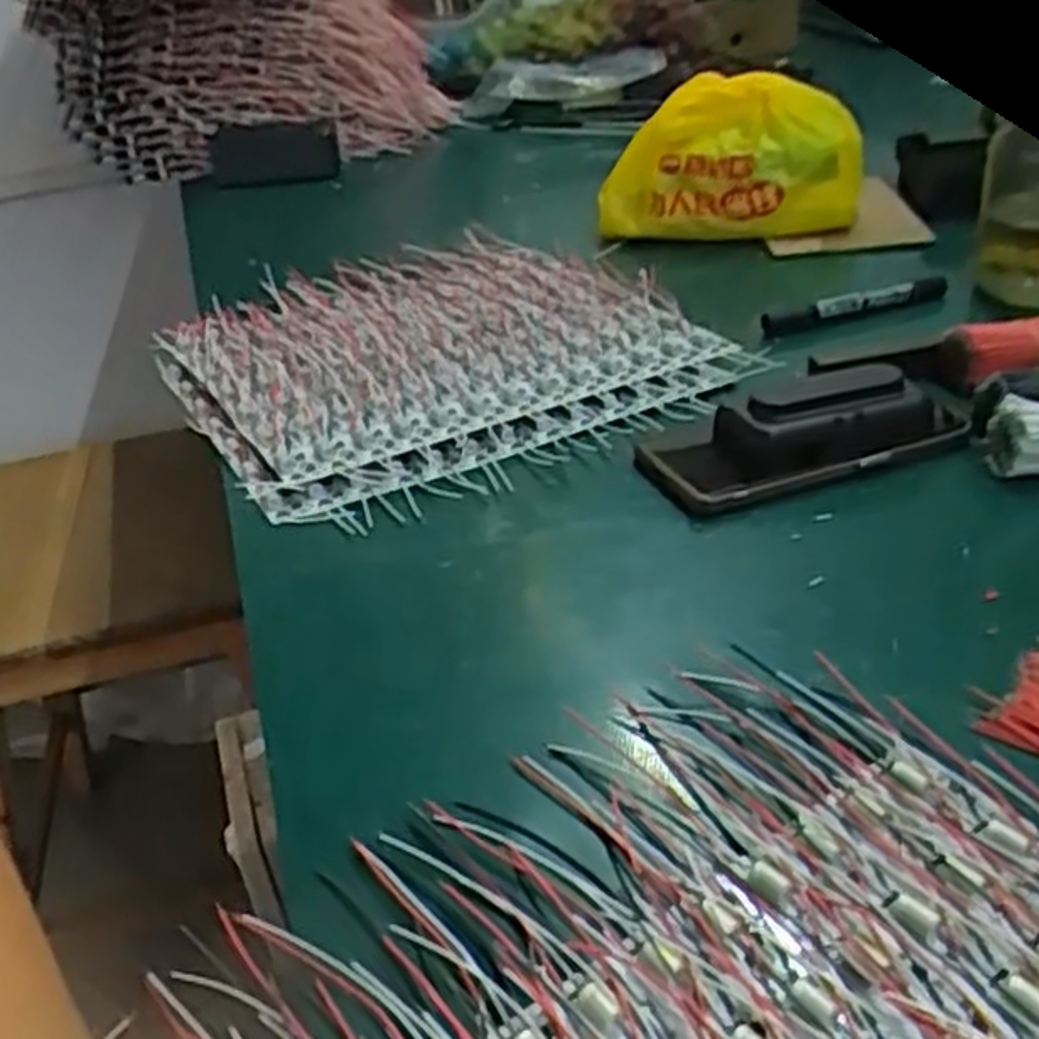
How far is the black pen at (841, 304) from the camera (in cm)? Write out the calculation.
Edge pixels: (761, 327), (947, 284)
Physical size across the line of sight ~ 12.8 cm
Apparent size = sqrt((947 - 761)**2 + (327 - 284)**2) = 191 px
Focal length ~ 1080 px
Distance = focal length * physical size / apparent size = 1080 * 12.8 / 191 = 72.4 cm
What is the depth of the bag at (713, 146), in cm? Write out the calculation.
Edge pixels: (603, 180), (863, 180)
Physical size across the line of sight ~ 20.6 cm
Apparent size = 863 - 603 = 260 px
Distance = focal length * physical size / apparent size = 1080 * 20.6 / 260 = 85.6 cm
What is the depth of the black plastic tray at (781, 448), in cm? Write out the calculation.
Edge pixels: (641, 474), (938, 391)
Physical size across the line of sight ~ 15.8 cm
Apparent size = sqrt((938 - 641)**2 + (474 - 391)**2) = 308 px
Distance = focal length * physical size / apparent size = 1080 * 15.8 / 308 = 55.4 cm
